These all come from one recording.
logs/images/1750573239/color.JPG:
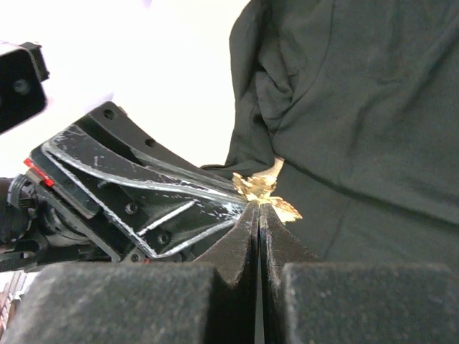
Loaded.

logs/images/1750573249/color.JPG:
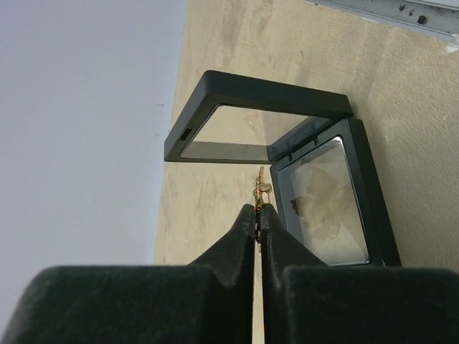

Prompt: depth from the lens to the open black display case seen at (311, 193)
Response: 15.9 centimetres.

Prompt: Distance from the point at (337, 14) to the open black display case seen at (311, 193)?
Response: 9.0 centimetres.

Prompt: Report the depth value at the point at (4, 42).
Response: 37.4 centimetres.

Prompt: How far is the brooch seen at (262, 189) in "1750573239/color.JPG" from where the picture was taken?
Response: 17.1 centimetres.

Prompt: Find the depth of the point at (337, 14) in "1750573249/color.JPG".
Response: 14.8 centimetres.

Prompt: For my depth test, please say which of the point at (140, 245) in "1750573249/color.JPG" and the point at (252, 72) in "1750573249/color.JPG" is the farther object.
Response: The point at (140, 245) in "1750573249/color.JPG".

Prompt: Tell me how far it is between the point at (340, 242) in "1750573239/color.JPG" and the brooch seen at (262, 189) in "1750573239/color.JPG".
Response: 18.3 centimetres.

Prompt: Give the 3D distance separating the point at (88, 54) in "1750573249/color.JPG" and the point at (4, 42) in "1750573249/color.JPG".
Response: 8.2 centimetres.

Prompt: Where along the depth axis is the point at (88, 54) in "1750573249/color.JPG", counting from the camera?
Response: 40.6 centimetres.

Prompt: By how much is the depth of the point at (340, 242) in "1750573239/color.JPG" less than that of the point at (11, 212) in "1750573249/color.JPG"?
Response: 17.4 centimetres.

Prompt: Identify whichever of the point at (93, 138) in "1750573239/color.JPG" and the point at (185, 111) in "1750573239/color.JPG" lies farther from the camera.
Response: The point at (185, 111) in "1750573239/color.JPG".

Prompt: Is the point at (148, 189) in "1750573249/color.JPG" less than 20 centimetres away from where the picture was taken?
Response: No.

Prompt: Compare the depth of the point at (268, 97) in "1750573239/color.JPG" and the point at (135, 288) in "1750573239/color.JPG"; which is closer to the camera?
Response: The point at (135, 288) in "1750573239/color.JPG".

